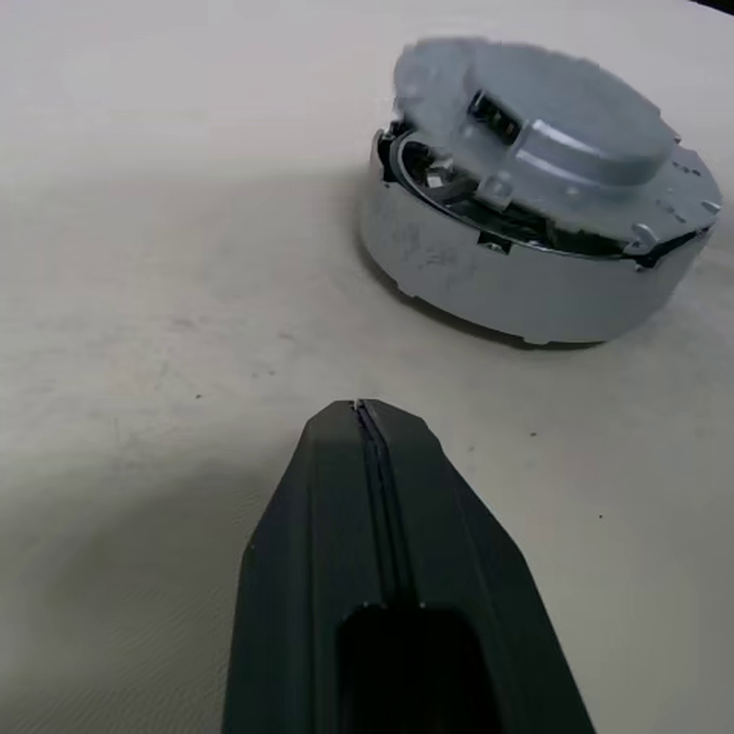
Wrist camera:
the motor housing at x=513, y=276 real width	3.3 inches
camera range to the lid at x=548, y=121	5.2 inches
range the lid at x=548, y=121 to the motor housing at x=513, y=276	1.4 inches
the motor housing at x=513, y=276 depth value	5.4 inches
